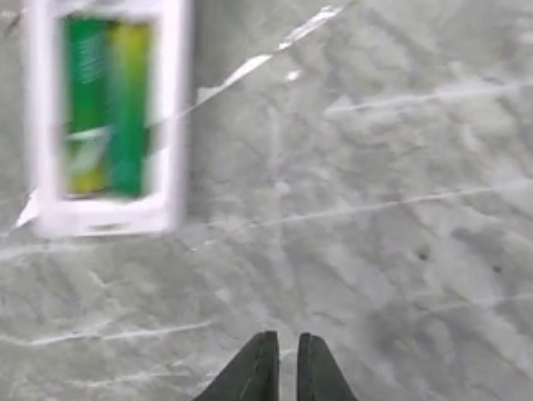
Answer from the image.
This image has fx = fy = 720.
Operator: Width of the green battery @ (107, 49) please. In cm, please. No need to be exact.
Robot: About 2 cm across.
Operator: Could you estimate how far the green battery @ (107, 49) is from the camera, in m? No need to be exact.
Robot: Estimated at 0.19 m.
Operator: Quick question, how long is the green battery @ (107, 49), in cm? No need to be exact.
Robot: Roughly 5 cm at its longest.
